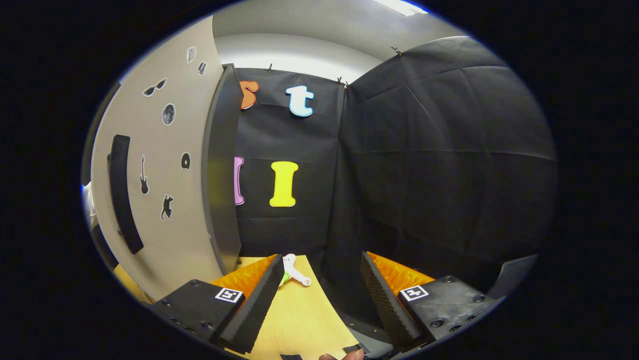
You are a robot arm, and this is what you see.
Pick the nearer of the surface at (342, 265) and the surface at (434, 247).
The surface at (434, 247).
Tell me by how much the surface at (280, 134) is farther from the camera than the surface at (402, 92). No need to be exact.
Approximately 35 centimetres.
Compute the depth of the surface at (208, 159) in camera coordinates. No need to be exact.
Approximately 35 centimetres.
Tell me the distance from the viewpoint to the surface at (196, 193). No need to be exact.
Approximately 31 centimetres.
Calculate the distance from the surface at (434, 247) to the surface at (323, 109). No need to be exact.
Approximately 108 centimetres.
Depth estimate for the surface at (323, 109), please. No need to be exact.
Approximately 101 centimetres.
How far is the surface at (196, 193) from the surface at (280, 134)? No need to be exact.
Approximately 69 centimetres.
